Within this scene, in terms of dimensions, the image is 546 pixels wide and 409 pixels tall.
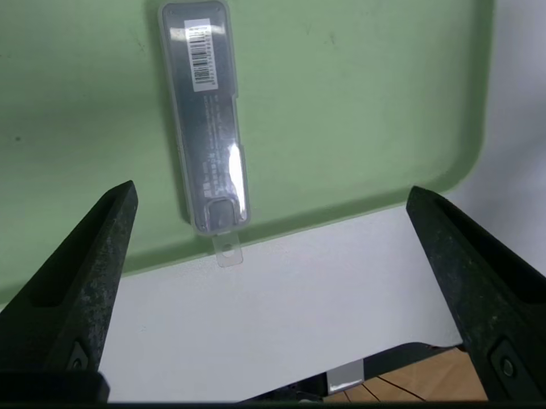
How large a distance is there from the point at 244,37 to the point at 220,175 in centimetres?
7.9

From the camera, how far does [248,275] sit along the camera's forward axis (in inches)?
10.03

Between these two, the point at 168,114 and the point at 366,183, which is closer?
the point at 168,114

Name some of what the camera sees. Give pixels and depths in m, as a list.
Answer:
- grey case (207, 119): 0.195 m

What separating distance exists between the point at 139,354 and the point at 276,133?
17.4 centimetres

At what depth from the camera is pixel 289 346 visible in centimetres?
28.7

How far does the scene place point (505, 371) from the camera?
0.267 ft

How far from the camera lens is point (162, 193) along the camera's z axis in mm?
213

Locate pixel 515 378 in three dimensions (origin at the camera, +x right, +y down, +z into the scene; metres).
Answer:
(0.049, 0.036, 0.078)

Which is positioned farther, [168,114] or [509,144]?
[509,144]

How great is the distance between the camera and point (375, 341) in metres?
0.320

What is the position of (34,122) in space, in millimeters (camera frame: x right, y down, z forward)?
(-122, -42, 178)

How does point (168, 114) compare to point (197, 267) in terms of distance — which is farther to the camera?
point (197, 267)

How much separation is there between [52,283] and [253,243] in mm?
159

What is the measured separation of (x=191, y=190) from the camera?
0.672ft

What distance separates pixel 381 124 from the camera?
0.832 feet

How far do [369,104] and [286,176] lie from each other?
7.2cm

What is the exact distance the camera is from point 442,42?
25.2 cm
